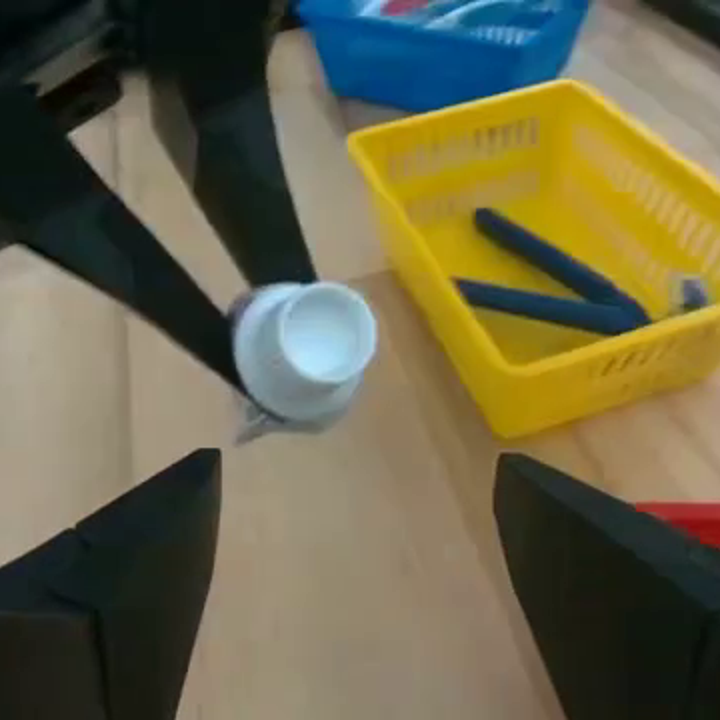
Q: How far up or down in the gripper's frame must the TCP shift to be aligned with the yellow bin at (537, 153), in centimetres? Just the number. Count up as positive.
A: 4.1
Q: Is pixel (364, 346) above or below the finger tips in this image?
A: above
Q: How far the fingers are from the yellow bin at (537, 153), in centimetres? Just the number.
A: 25.6
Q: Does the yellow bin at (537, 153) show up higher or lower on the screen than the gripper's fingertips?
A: higher
